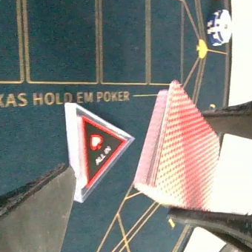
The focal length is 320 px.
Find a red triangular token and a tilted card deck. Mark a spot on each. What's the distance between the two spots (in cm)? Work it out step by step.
Red triangular token: at (97, 147), depth ~ 23.9 cm
Tilted card deck: at (181, 149), depth ~ 18.5 cm
Gap in the image plane ~ 6.1 cm
Depth gap = 23.9 - 18.5 = 5.4 cm
Total distance = sqrt(gap in the image plane**2 + depth gap**2) = sqrt(6.1**2 + 5.4**2) = 8.1 cm
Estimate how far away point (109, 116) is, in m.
0.261
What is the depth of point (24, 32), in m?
0.193
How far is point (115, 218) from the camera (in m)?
0.278
